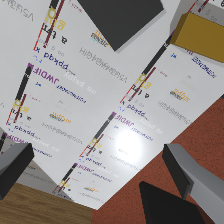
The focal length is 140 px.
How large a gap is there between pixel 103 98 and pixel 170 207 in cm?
156.2

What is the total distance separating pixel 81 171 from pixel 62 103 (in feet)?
0.613

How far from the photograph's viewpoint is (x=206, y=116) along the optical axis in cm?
107.9

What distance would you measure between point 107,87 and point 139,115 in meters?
0.084

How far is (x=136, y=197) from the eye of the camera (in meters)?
1.560

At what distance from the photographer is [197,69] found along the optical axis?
233 millimetres

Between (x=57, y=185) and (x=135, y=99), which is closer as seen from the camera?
(x=135, y=99)

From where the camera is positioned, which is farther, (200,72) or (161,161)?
(161,161)

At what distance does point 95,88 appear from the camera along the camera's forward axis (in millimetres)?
246

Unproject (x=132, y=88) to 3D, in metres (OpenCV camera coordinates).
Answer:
(0.037, -0.042, 0.247)

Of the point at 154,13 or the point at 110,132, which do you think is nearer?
the point at 154,13

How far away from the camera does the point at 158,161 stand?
1.302m

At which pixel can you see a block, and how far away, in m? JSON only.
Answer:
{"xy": [200, 37], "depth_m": 0.190}

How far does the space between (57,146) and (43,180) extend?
0.127 meters

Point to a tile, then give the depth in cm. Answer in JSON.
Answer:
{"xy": [120, 17], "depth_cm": 19.4}

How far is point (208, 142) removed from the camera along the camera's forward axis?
3.937ft

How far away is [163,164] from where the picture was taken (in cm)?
131.8

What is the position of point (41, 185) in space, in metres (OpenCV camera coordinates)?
(-0.188, 0.195, 0.370)

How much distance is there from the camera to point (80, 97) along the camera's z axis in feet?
0.833
